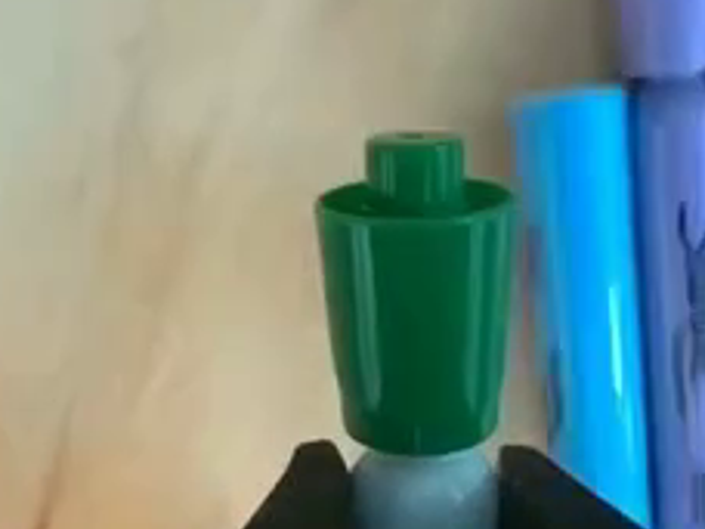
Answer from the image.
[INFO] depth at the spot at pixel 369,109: 17.3 cm
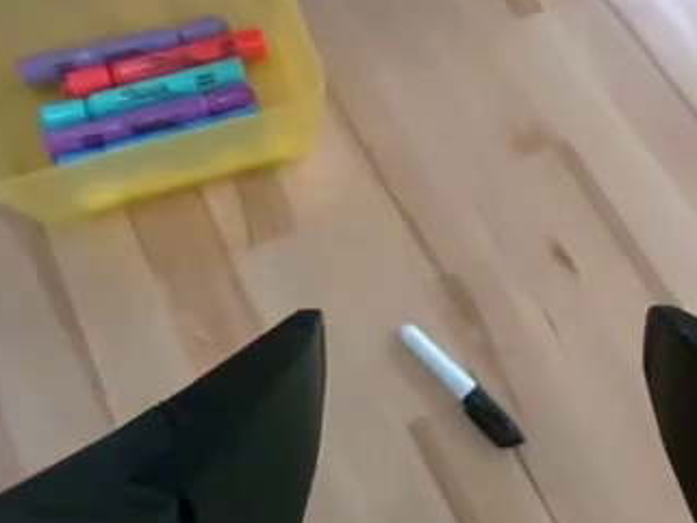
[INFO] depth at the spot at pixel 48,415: 38.0 cm
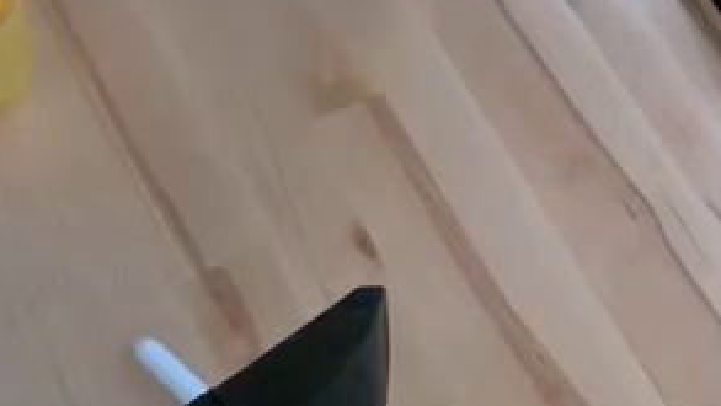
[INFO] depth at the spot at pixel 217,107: 39.9 cm
